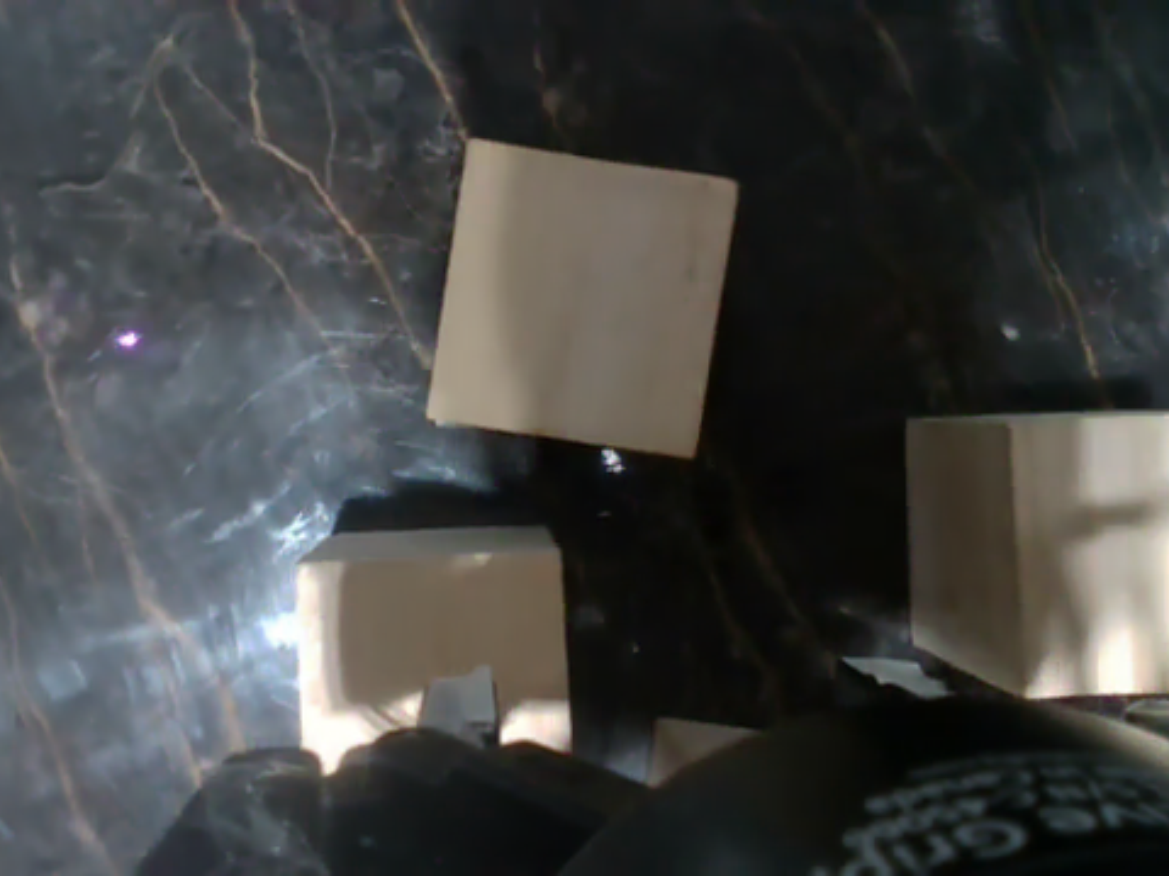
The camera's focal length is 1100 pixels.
<question>Estimate the block seen at (593, 239)'s real width, not how big it looks in the image.
[A] 58 mm [B] 146 mm [C] 92 mm</question>
<answer>A</answer>
<question>Find the depth of the block seen at (593, 239).
[A] 127 mm [B] 234 mm</question>
<answer>B</answer>
